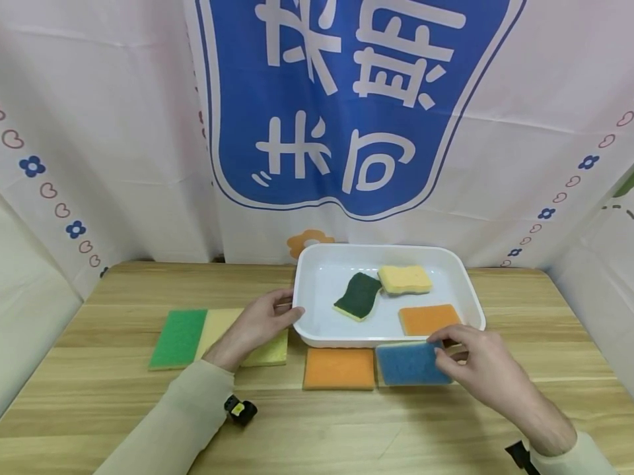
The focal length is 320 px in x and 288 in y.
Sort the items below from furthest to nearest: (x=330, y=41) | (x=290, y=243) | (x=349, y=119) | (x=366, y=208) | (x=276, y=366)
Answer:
1. (x=290, y=243)
2. (x=366, y=208)
3. (x=276, y=366)
4. (x=349, y=119)
5. (x=330, y=41)

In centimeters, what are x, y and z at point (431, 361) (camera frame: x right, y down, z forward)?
(16.9, 20.6, 45.2)

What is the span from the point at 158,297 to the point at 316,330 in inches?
12.49

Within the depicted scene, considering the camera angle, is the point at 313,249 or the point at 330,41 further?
the point at 313,249

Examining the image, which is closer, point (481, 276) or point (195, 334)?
point (195, 334)

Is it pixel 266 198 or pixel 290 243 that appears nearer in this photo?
pixel 266 198

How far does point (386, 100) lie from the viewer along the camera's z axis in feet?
1.523

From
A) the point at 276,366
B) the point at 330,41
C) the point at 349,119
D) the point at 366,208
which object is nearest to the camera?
the point at 330,41

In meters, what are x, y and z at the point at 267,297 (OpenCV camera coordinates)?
(-0.078, 0.110, 0.535)

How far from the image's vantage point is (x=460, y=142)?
19.67 inches

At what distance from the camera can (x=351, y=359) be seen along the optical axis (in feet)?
1.801

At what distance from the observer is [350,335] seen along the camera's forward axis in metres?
0.585

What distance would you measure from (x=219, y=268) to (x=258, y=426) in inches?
14.41

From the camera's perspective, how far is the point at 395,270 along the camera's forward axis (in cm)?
67.0

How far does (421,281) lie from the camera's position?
2.200ft

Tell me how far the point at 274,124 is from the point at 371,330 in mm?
431

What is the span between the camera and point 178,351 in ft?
1.860

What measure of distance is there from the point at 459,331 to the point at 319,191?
0.354 m

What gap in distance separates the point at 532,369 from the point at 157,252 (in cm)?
79.6

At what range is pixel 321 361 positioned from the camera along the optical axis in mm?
548

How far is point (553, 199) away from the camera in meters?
0.594

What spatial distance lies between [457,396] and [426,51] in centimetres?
58.6

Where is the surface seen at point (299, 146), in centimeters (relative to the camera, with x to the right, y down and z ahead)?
(-2.7, -16.0, 51.3)
